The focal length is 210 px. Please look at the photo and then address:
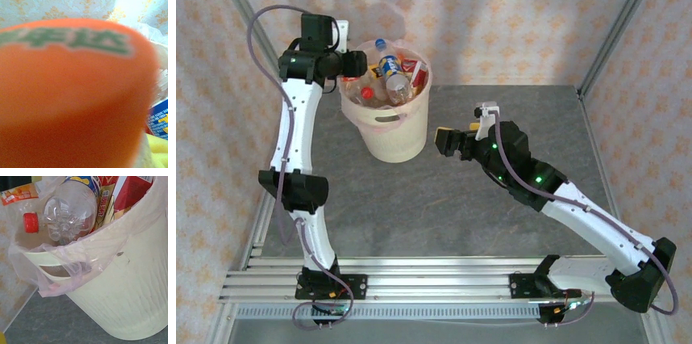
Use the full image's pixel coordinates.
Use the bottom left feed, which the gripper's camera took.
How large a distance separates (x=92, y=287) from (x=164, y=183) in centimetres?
18.6

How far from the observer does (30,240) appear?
1.137ft

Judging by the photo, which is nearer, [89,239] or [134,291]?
[89,239]

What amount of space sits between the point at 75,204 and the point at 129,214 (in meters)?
0.065

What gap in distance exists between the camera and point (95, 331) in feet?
1.675

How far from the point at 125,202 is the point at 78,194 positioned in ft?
0.222

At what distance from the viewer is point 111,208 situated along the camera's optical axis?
11.25 inches

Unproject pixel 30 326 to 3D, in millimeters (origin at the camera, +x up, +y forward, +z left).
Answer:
(-201, 638, 158)

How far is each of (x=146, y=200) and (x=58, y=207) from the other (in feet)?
0.352

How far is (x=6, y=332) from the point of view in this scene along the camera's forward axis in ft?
2.218

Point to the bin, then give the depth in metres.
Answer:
(132,292), 0.335 metres

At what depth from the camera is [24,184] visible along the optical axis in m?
0.314

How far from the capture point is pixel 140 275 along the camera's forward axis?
0.314 meters

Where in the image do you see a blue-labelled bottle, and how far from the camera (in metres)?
[72,202], 0.244 metres

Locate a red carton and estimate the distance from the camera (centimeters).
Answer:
(127, 181), 27.1 centimeters

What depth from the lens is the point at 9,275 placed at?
0.774 metres

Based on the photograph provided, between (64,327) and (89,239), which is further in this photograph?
(64,327)

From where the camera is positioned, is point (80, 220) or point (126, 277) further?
point (126, 277)

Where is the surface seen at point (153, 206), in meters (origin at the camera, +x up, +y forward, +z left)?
(0.070, 0.266, -0.093)

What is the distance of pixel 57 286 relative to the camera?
33.0 cm
